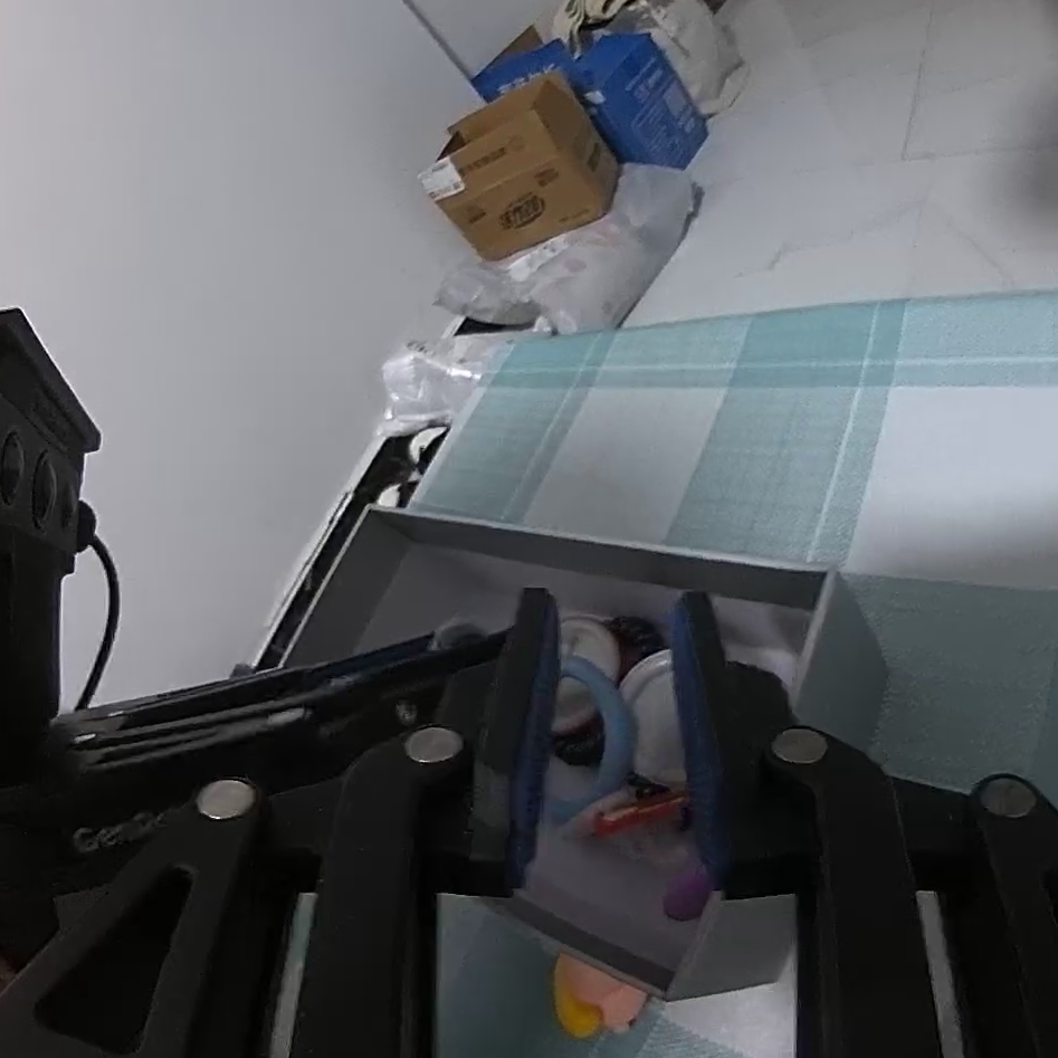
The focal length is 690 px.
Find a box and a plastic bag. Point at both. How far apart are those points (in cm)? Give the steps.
Box: pixel (524, 170), depth: about 104.3 cm
Plastic bag: pixel (585, 275), depth: about 104.7 cm
Gap across the image: about 20.4 cm
Depth gap = 104.7 - 104.3 = 0.4 cm
Straight-line distance = sqrt(gap across the image^2 + depth gap^2) = sqrt(20.4^2 + 0.4^2) = 20.4 cm
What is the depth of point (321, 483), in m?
1.067
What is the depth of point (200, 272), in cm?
88.0
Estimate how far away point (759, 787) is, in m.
0.067
